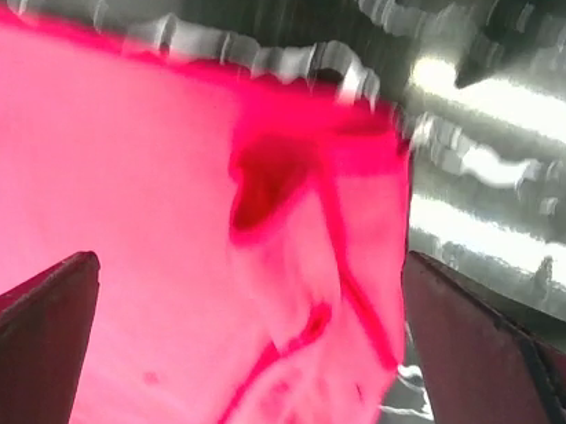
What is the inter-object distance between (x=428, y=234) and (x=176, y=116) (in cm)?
11.2

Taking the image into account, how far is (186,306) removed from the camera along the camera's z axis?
317 mm

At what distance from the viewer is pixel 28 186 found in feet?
0.97

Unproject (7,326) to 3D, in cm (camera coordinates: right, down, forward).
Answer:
(-4.9, 2.0, 9.3)

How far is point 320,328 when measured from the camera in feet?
0.86

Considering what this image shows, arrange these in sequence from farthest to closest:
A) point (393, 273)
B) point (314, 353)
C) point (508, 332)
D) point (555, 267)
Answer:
point (314, 353) → point (393, 273) → point (555, 267) → point (508, 332)

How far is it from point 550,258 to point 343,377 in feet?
0.44

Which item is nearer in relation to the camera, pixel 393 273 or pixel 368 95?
pixel 368 95

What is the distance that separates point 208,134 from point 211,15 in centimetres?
5.1

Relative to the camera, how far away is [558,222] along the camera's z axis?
191 millimetres

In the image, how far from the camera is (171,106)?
21.8 cm

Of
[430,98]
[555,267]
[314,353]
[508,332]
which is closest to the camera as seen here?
[508,332]

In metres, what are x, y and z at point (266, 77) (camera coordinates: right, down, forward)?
(-0.006, -0.048, 0.193)

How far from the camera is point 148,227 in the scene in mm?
279

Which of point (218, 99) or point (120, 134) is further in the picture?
point (120, 134)

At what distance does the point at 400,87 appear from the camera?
7.00 inches

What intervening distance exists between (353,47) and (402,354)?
0.16 meters

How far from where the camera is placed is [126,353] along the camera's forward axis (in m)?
0.39

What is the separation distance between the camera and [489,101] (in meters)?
0.17

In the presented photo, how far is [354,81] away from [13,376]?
0.445 feet

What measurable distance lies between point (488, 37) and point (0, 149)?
0.25m

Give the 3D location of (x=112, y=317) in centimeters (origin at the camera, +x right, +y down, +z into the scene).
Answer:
(-11.6, 7.2, 36.3)

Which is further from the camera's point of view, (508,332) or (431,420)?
(431,420)
